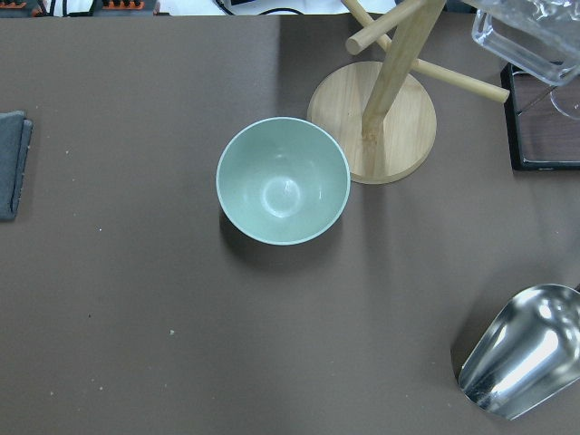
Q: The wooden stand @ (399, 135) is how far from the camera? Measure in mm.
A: about 482 mm
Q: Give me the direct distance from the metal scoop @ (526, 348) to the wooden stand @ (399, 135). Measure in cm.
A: about 26.1 cm
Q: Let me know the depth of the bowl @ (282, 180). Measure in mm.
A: about 468 mm
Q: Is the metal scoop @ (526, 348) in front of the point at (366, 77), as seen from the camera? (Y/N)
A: Y
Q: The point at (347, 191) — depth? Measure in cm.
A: about 41.8 cm
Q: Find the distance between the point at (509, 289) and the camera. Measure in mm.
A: about 457 mm
